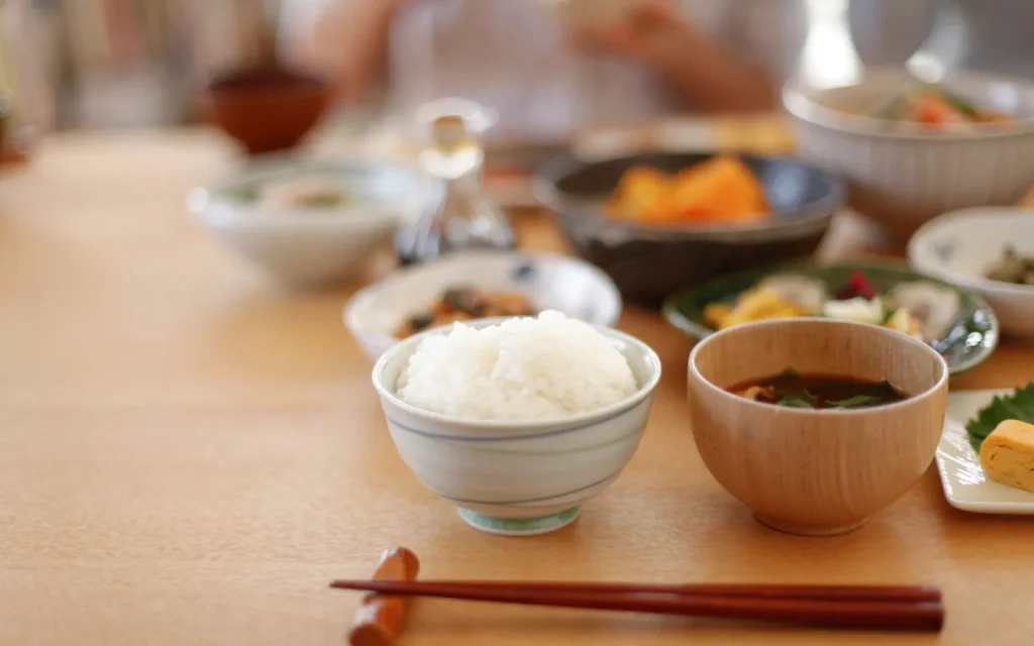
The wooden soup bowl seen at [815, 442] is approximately 11 centimetres in width.
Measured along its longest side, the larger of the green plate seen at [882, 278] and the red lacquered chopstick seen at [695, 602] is the red lacquered chopstick.
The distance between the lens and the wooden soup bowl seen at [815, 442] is 67 centimetres.
